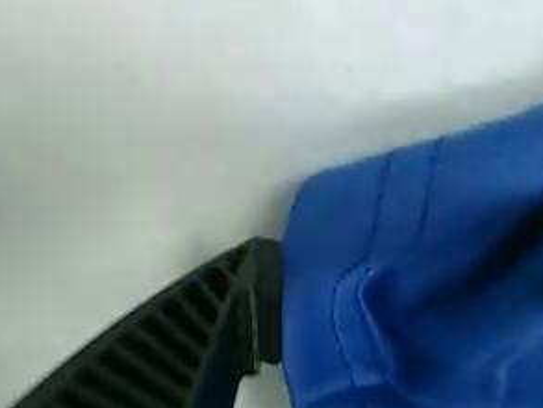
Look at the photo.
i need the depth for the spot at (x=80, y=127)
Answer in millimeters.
About 139mm
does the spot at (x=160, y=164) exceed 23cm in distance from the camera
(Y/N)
N
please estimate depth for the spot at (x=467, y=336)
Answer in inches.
About 5.4in
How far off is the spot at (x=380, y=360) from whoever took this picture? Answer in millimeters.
About 141mm
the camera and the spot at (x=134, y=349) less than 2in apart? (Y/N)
N
